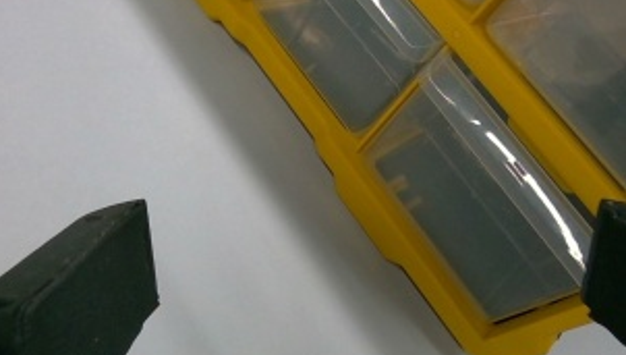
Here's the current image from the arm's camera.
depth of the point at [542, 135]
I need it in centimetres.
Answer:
17.7 centimeters.
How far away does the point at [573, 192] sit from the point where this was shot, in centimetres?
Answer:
17.8 centimeters.
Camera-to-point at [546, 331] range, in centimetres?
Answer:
19.7 centimeters.
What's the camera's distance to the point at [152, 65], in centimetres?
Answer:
25.7 centimeters.
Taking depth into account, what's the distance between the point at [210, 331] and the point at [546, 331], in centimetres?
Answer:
14.9 centimeters.
